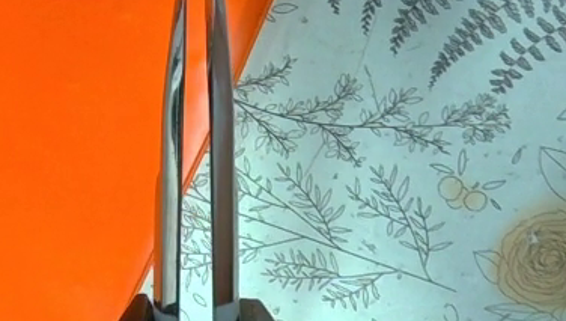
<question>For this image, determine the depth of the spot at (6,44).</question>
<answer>approx. 260 mm</answer>
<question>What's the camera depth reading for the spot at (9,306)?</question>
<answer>approx. 295 mm</answer>
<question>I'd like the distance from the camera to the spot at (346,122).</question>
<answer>approx. 256 mm</answer>
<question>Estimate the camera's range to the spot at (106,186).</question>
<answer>approx. 273 mm</answer>
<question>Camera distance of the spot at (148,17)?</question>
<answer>approx. 251 mm</answer>
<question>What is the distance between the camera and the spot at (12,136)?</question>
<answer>approx. 271 mm</answer>
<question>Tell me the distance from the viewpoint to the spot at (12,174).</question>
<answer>approx. 276 mm</answer>
